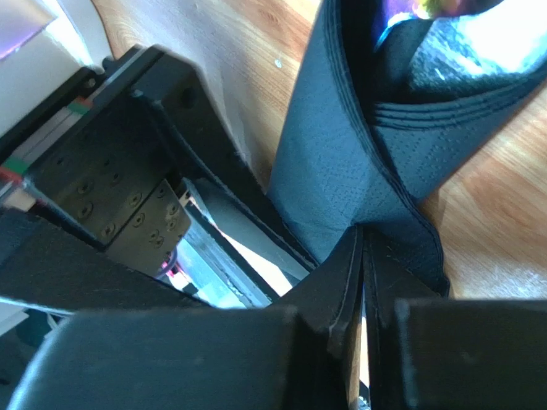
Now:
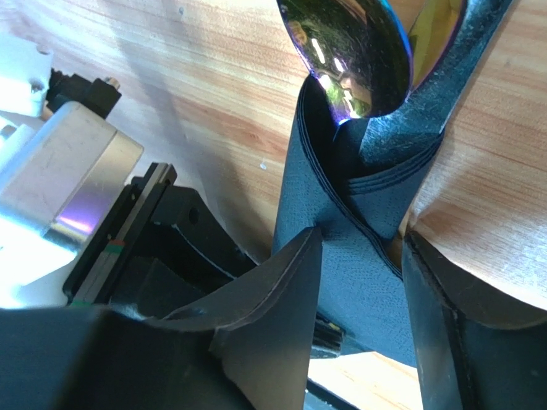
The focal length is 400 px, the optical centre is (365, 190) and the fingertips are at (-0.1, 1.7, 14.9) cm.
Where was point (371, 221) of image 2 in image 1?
[399, 168]
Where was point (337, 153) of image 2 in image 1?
[381, 62]
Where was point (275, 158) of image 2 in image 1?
[293, 54]
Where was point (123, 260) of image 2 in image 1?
[84, 123]
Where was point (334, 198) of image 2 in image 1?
[355, 125]
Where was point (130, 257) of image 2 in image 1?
[93, 122]
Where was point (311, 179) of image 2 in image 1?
[329, 91]
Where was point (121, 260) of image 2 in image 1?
[81, 123]
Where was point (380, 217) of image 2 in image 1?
[411, 167]
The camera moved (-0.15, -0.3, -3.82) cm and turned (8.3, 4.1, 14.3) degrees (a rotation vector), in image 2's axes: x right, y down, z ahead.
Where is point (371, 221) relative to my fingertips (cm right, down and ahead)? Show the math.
In image 1: (399, 168)
Lens distortion: small
With the camera's turn undone = (399, 168) rotated by (-8.3, -4.1, -14.3) degrees = (371, 221)
Disparity in x = 371 - 371 = 0 px, too small to triangulate
Estimated depth: about 14.1 cm
Right of the camera = (x - centre x) * depth / focal length = (371 - 365) * 14.1 / 400 = 0.2 cm
Down from the camera = (y - centre y) * depth / focal length = (221 - 190) * 14.1 / 400 = 1.1 cm
From the fingertips = (right, down, depth) - fingertips = (0.2, 1.1, 14.1) - (-0.1, 1.7, 14.9) = (0.3, -0.6, -0.8) cm
Would the fingertips close on that exact spot? maybe
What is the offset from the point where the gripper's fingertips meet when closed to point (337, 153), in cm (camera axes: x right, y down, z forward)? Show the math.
In image 1: (381, 62)
Lens distortion: small
With the camera's turn undone = (381, 62) rotated by (-8.3, -4.1, -14.3) degrees = (329, 126)
Disparity in y = 126 - 153 = -27 px
Pixels from centre = 126 - 190 = -64 px
Depth = (focal length * move down - pixels from centre * move ahead) / disparity = (400 * (-0.3) - (-64) * (-3.82)) / (-27) = (-120 - 244.48) / (-27) = -364.48 / (-27) = 13.5 cm
Right of the camera = (x - centre x) * depth / focal length = (337 - 365) * 13.5 / 400 = -0.9 cm
Down from the camera = (y - centre y) * depth / focal length = (153 - 190) * 13.5 / 400 = -1.2 cm
From the fingertips = (right, down, depth) - fingertips = (-0.9, -1.2, 13.5) - (-0.1, 1.7, 14.9) = (-0.8, -2.9, -1.4) cm
Would the fingertips close on that exact spot? no
